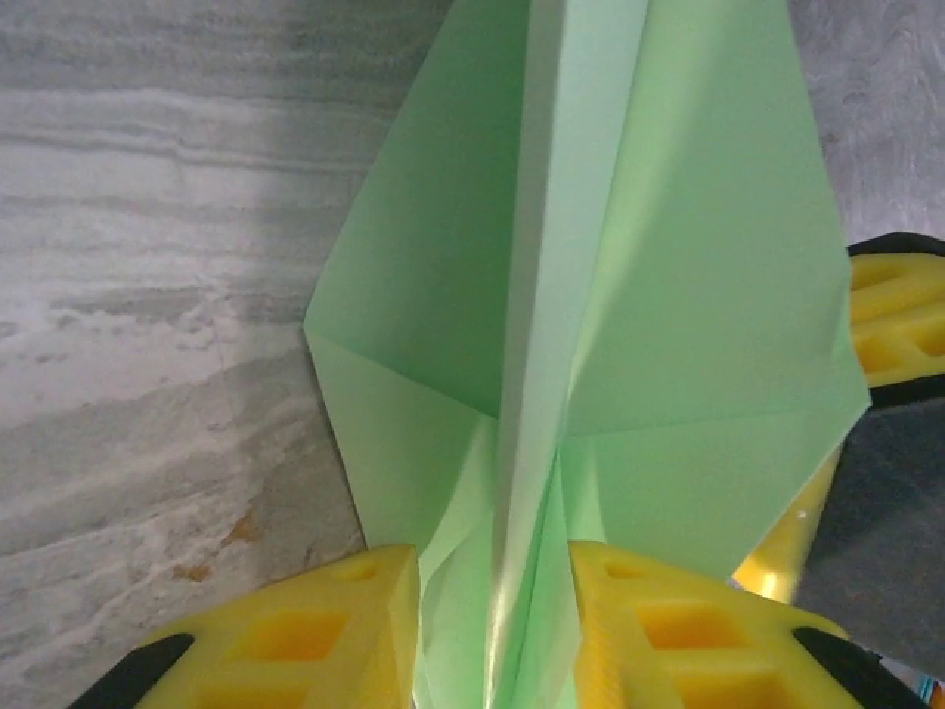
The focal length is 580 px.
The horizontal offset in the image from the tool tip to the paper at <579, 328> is 1.2 centimeters to the right.
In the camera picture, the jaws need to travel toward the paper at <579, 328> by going up.
